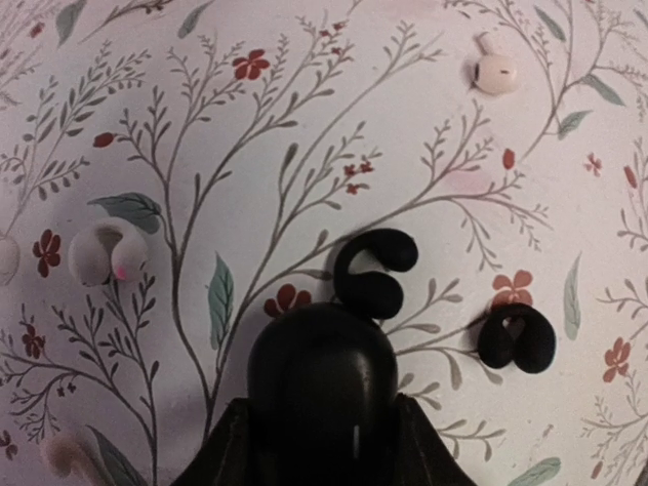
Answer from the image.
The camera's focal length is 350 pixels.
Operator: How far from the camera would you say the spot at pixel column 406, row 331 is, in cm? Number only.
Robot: 10.3
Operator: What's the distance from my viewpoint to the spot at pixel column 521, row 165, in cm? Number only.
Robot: 11.1
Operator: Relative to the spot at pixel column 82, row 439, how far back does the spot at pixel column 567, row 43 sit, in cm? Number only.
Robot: 2.7
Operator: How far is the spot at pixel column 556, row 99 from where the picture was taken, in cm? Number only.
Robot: 11.6
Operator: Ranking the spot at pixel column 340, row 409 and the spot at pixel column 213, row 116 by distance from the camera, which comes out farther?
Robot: spot at pixel column 213, row 116
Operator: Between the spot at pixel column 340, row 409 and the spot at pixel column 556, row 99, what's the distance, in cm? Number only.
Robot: 14.2
